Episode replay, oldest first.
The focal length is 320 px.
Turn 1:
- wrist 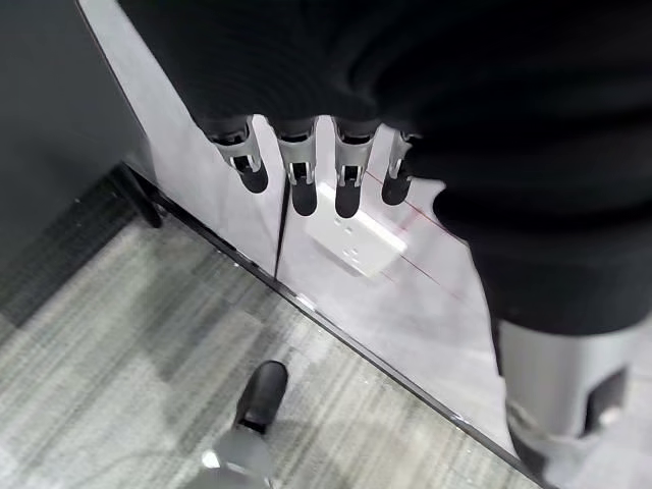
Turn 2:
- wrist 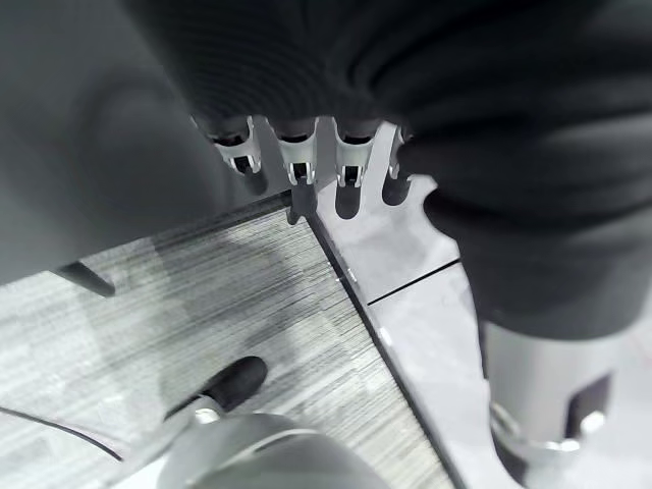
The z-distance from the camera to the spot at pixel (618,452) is 33.0 cm.
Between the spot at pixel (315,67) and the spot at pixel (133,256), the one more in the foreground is the spot at pixel (315,67).
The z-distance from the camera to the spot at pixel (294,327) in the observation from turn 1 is 64.1 cm.
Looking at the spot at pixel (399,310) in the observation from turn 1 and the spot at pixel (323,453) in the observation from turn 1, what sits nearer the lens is the spot at pixel (399,310) in the observation from turn 1.
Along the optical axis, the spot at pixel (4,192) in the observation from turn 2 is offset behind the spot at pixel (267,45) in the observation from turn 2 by 16.3 cm.
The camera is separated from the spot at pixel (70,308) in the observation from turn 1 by 58.6 cm.
